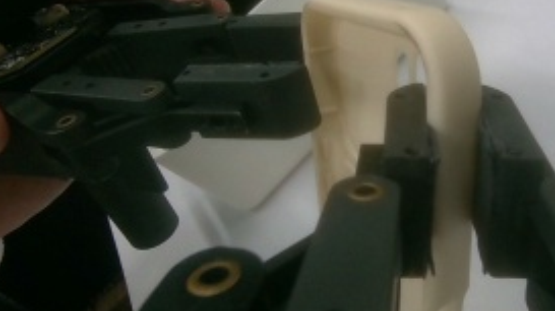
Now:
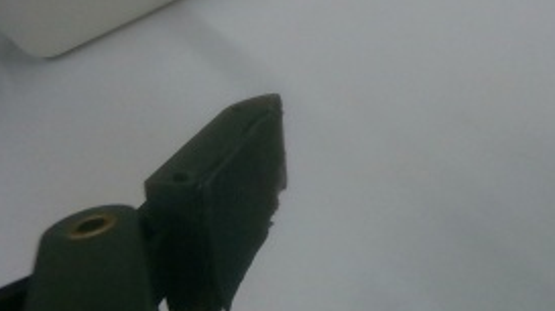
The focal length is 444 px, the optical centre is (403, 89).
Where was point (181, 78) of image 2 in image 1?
hidden
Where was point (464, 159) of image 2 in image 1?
out of view
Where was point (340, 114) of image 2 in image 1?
hidden
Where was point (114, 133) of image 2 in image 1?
hidden
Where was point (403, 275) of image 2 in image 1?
out of view
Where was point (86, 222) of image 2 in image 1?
on the gripper
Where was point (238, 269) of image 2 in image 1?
on the gripper
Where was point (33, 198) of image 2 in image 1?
out of view
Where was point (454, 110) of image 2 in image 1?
out of view
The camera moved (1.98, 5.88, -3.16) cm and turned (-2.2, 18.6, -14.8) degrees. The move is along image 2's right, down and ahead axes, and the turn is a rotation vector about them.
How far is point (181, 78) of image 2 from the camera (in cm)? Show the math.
Same point in image 1: hidden, so can't triangulate
Depth: about 30.9 cm
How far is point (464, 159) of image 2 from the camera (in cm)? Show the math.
Same point in image 1: out of view, so can't triangulate
Depth: about 24.4 cm
